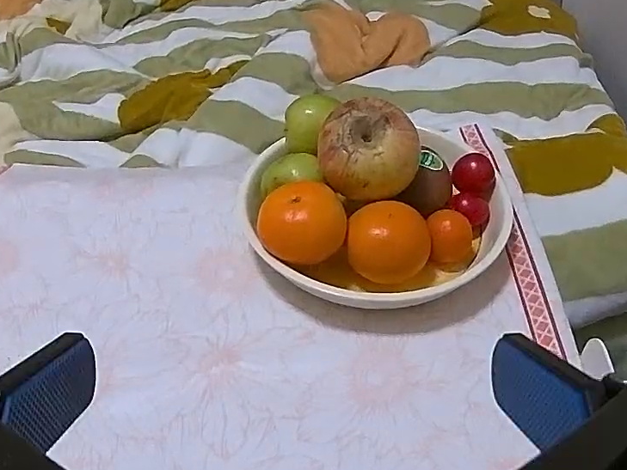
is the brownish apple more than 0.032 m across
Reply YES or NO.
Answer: YES
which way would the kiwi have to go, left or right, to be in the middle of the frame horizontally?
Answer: left
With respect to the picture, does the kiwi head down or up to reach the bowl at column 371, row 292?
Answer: down
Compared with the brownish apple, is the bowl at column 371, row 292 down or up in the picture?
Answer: down
